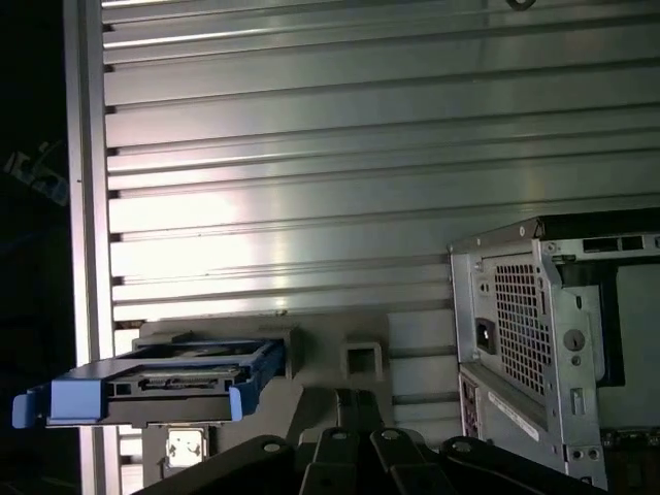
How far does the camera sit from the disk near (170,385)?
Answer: 207 millimetres
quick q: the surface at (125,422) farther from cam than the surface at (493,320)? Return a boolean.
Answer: False
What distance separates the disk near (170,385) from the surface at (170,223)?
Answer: 196 millimetres
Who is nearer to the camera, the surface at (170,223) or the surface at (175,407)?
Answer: The surface at (175,407)
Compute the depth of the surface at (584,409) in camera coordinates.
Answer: 178 millimetres
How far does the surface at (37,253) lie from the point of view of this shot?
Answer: 1209 millimetres
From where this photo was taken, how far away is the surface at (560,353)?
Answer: 180 millimetres
